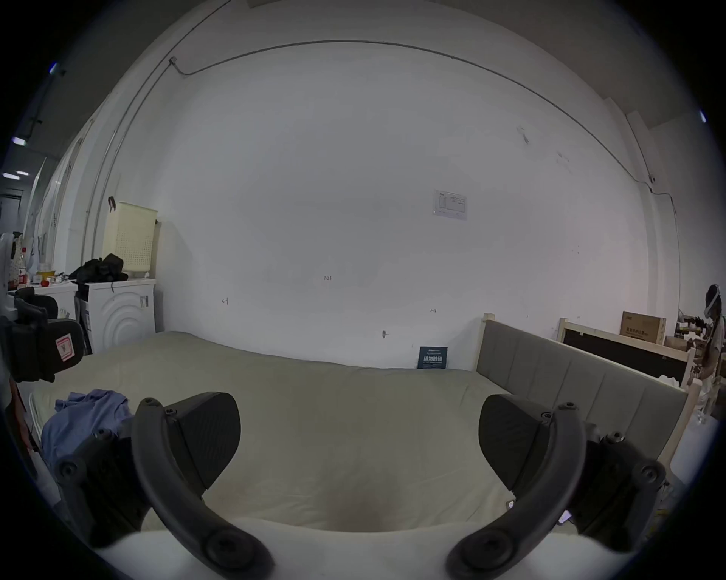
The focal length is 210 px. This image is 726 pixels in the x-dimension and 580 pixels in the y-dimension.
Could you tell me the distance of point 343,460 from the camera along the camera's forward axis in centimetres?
43.8

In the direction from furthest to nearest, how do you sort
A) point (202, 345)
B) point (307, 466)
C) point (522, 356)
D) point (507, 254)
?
point (507, 254)
point (202, 345)
point (522, 356)
point (307, 466)

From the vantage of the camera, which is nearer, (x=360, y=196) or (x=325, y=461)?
(x=325, y=461)

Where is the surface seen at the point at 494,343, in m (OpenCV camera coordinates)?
(0.680, 0.271, 0.956)

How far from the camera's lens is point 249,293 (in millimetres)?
1126

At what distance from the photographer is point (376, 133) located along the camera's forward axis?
1102 mm

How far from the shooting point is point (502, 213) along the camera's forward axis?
1.152 m

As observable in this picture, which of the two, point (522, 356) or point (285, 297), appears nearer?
point (522, 356)

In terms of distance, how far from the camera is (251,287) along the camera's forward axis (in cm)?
112.5

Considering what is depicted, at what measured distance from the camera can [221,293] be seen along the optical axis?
1121 mm

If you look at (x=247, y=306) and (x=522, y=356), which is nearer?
(x=522, y=356)

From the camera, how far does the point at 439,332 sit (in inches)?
46.05

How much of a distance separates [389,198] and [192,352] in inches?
53.75

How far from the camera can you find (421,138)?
1110mm

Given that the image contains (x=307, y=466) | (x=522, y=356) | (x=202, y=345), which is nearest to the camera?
(x=307, y=466)

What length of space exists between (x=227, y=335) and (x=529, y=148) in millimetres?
2604

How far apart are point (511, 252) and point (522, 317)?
0.441 meters

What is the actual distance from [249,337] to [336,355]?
1.743 feet

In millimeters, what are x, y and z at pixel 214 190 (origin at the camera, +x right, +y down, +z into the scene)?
(-967, -654, 1086)

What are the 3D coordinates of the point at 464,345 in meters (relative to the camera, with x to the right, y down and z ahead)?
(0.608, 0.332, 1.177)

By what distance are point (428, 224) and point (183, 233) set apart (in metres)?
1.584

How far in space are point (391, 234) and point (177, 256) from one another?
4.670 feet

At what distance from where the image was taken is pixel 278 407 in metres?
0.628
